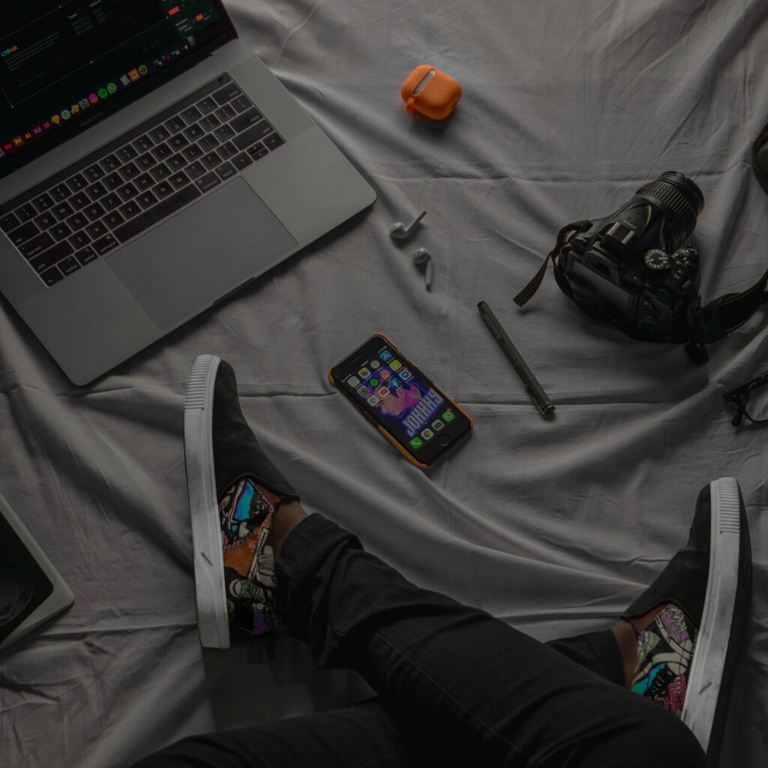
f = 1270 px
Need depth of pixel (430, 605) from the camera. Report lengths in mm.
It's about 1195 mm away.
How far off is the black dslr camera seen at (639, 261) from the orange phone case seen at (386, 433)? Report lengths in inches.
I get 11.9 in.
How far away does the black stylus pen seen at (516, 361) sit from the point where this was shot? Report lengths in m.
Somewhere near 1.294 m.
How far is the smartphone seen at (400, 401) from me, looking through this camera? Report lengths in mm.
Its depth is about 1286 mm.
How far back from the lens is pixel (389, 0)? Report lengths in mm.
Its depth is about 1455 mm.
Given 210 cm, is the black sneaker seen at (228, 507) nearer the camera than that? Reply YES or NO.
YES
